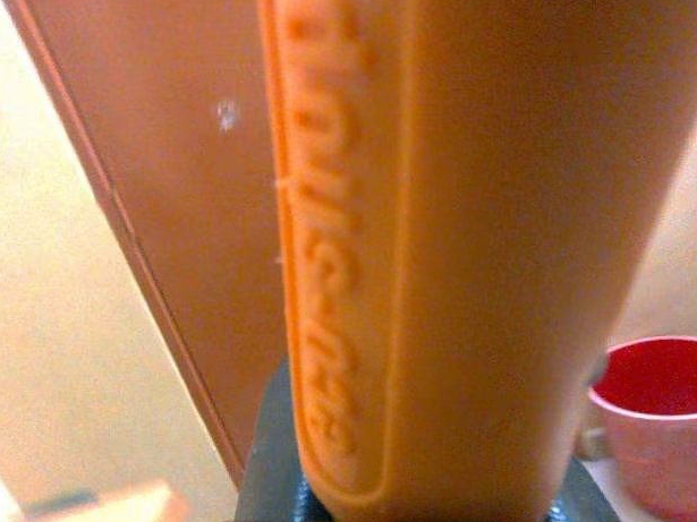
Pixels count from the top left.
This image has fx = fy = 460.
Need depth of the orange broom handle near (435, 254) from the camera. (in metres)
0.048 m

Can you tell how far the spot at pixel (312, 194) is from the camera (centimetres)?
5.2 cm

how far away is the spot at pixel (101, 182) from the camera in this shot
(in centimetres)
88.6 cm

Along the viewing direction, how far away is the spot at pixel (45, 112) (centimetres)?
87.8 cm

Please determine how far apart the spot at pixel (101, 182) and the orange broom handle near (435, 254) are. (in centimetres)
98.3 cm

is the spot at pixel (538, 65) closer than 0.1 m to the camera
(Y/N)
Y

